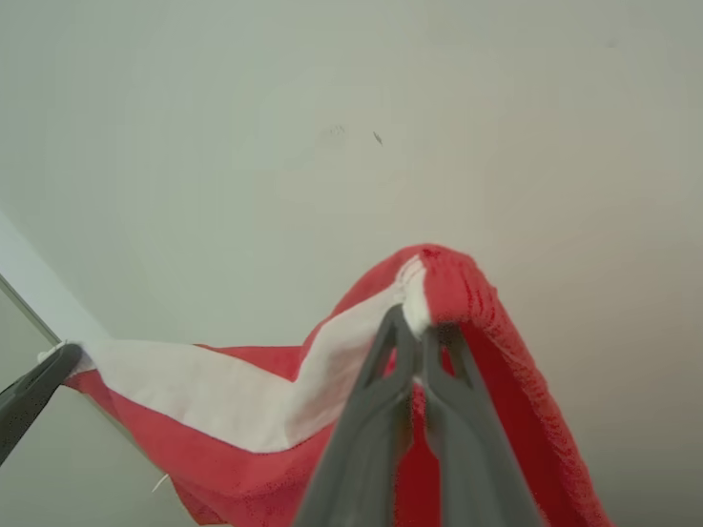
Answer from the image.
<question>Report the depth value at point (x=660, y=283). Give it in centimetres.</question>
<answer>24.3 cm</answer>
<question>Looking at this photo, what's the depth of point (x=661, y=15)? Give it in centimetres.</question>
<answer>18.5 cm</answer>
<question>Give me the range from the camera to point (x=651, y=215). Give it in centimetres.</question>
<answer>22.7 cm</answer>
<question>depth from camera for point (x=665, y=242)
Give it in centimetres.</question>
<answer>22.9 cm</answer>
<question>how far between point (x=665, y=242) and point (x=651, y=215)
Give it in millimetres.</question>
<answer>17 mm</answer>
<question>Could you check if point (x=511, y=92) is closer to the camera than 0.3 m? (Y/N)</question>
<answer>Y</answer>
